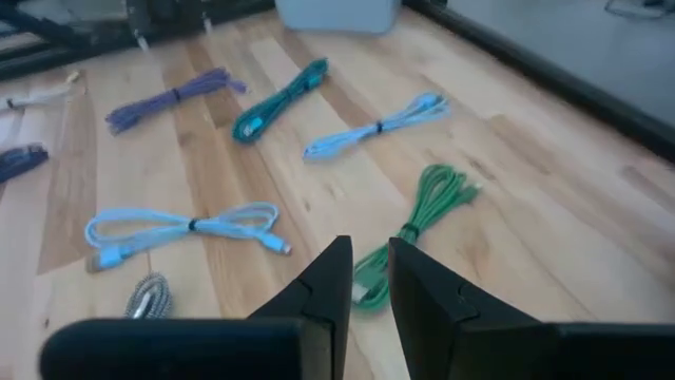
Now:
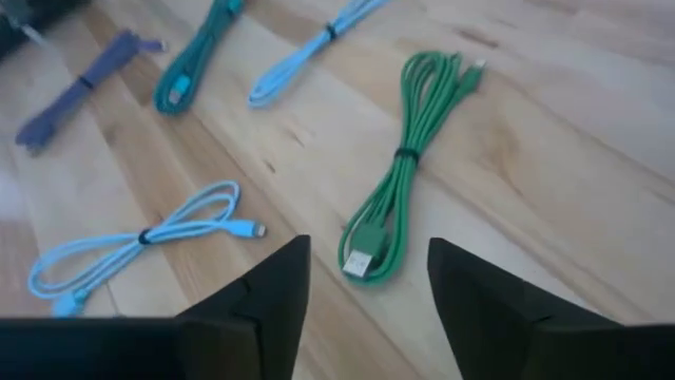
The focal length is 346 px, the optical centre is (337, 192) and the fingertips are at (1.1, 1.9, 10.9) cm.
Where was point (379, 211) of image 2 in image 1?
[382, 261]
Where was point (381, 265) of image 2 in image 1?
[373, 298]
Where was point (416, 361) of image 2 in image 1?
[378, 377]
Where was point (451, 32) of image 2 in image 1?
[464, 158]
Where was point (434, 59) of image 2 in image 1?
[446, 172]
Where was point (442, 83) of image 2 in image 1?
[448, 190]
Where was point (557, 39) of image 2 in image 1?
[533, 188]
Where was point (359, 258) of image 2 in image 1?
[359, 288]
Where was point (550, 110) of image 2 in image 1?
[516, 233]
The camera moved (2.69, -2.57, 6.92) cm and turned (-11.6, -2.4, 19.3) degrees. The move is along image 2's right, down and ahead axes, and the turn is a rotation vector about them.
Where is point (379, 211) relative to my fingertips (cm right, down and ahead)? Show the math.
Same point in image 1: (382, 261)
Lens distortion: small
Without the rotation = (382, 261) rotated by (11.6, 2.4, -19.3) degrees = (404, 171)
Parallax in y = 171 - 211 = -40 px
Pixels from centre = 171 - 192 = -21 px
Depth = (focal length * move down - pixels from centre * move ahead) / parallax = (346 * (-2.57) - (-21) * 6.92) / (-40) = (-889.22 - (-145.32)) / (-40) = -743.9 / (-40) = 18.6 cm
Right of the camera = (x - centre x) * depth / focal length = (379 - 337) * 18.6 / 346 = 2.3 cm
Down from the camera = (y - centre y) * depth / focal length = (211 - 192) * 18.6 / 346 = 1.0 cm
From the fingertips = (right, down, depth) - fingertips = (2.3, 1.0, 18.6) - (1.1, 1.9, 10.9) = (1.2, -0.9, 7.7) cm
If I closed now, would that point be between the fingertips? no
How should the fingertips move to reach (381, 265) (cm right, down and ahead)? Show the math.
Same point in image 1: (373, 298)
Lens distortion: small
Without the rotation = (373, 298) rotated by (11.6, 2.4, -19.3) degrees = (407, 207)
Parallax in y = 207 - 265 = -58 px
Pixels from centre = 207 - 192 = 15 px
Depth = (focal length * move down - pixels from centre * move ahead) / parallax = (346 * (-2.57) - 15 * 6.92) / (-58) = (-889.22 - 103.8) / (-58) = -993.02 / (-58) = 17.1 cm
Right of the camera = (x - centre x) * depth / focal length = (381 - 337) * 17.1 / 346 = 2.2 cm
Down from the camera = (y - centre y) * depth / focal length = (265 - 192) * 17.1 / 346 = 3.6 cm
From the fingertips = (right, down, depth) - fingertips = (2.2, 3.6, 17.1) - (1.1, 1.9, 10.9) = (1.1, 1.7, 6.2) cm
If I closed now, would that point be between the fingertips? no
